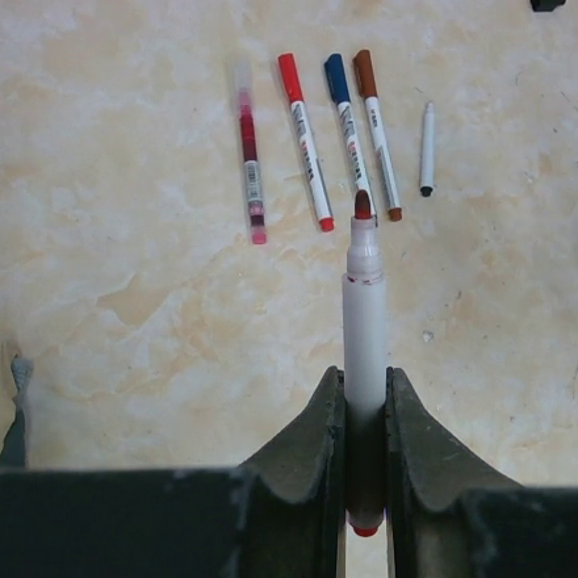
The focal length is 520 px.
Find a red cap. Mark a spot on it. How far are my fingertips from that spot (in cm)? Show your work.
Where the fingertips would meet: at (369, 382), depth ~ 14.9 cm
Red cap: at (285, 59), depth ~ 37.9 cm
Forward = object depth - fingertip depth = 37.9 - 14.9 = 23.0 cm
Right of the fingertips ~ -6.1 cm
Down from the fingertips ~ -20.9 cm
Total distance = sqrt(forward**2 + right**2 + down**2) = sqrt(23.0**2 + (-6.1)**2 + (-20.9)**2) = 31.7 cm
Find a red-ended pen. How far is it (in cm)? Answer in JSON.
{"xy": [242, 68], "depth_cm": 37.8}
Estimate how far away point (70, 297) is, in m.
0.312
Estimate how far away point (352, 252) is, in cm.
10.0
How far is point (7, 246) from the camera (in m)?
0.308
